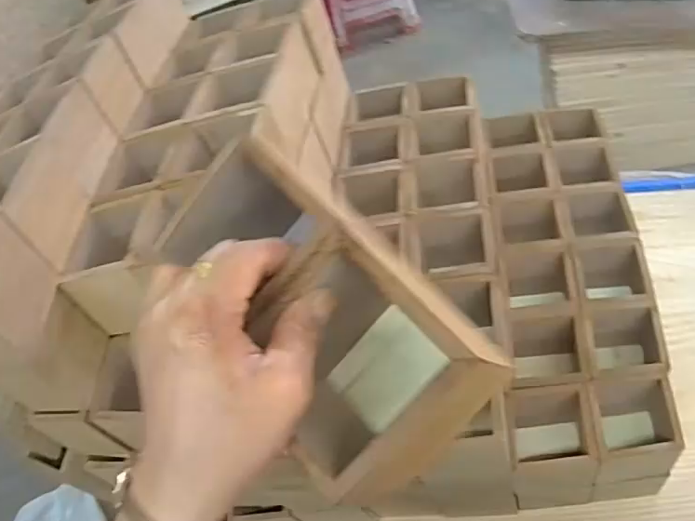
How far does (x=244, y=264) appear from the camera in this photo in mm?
234

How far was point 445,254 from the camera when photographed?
2.134ft

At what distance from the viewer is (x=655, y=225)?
0.826 metres

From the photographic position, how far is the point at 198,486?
218mm

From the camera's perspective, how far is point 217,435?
8.47 inches

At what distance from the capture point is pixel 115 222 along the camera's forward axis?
1.652 ft

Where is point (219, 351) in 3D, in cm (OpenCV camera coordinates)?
(-4.9, 3.3, 21.3)

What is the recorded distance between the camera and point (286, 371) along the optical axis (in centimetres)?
22.7

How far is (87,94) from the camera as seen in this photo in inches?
20.84

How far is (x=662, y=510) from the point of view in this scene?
0.583m
